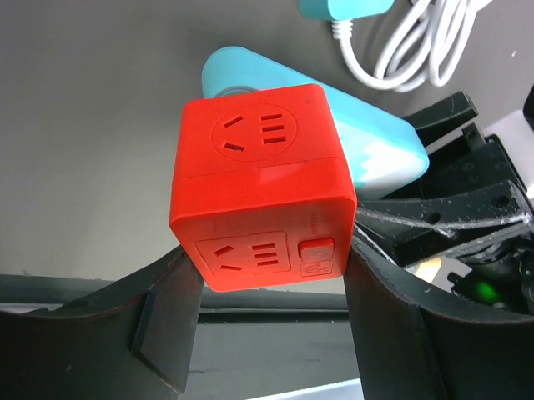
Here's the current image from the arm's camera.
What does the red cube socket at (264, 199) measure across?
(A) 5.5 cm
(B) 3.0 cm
A
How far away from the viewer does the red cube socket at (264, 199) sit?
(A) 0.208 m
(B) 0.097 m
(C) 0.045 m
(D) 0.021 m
B
